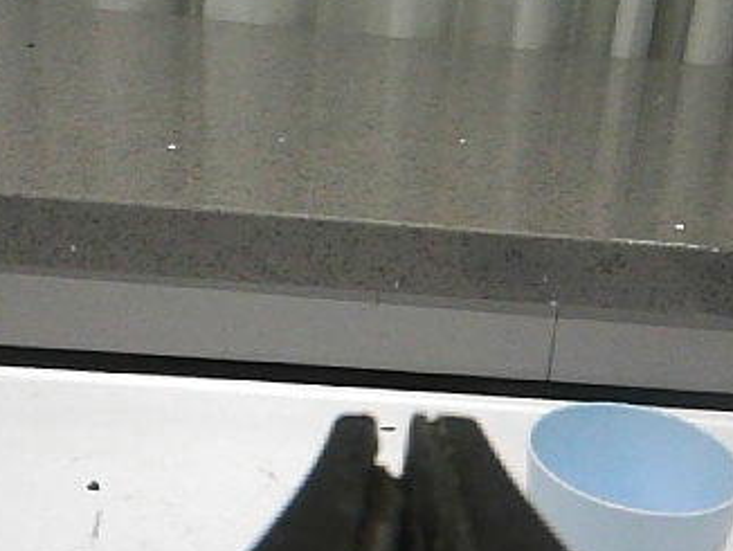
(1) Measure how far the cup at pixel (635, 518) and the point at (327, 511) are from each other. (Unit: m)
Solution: ~0.276 metres
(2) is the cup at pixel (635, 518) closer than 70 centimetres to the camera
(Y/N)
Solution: Y
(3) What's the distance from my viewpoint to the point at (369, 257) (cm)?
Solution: ~57.6 centimetres
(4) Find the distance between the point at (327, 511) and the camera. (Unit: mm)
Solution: ~101 millimetres
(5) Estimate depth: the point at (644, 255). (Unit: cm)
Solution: ~57.2 centimetres
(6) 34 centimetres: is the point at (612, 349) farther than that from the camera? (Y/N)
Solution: Y
